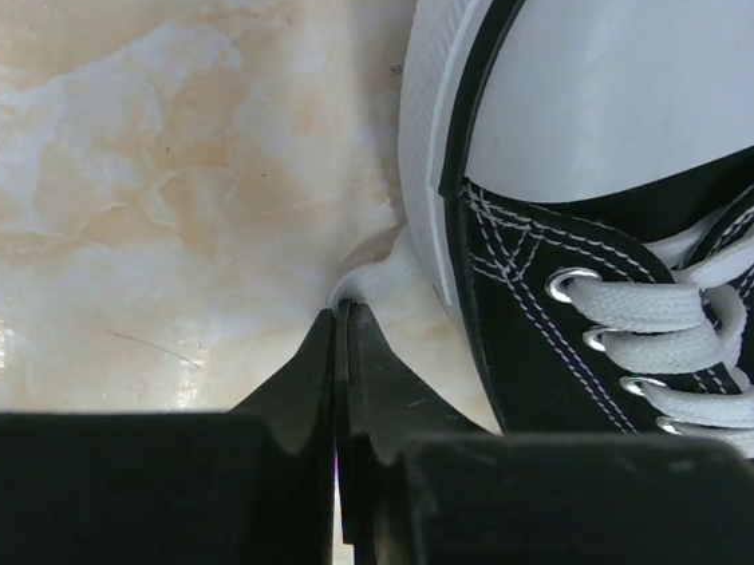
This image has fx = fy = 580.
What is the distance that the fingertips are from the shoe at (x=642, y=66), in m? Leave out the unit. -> 0.091
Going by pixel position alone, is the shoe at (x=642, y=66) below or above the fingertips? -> above
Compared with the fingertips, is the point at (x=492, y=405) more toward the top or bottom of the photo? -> bottom
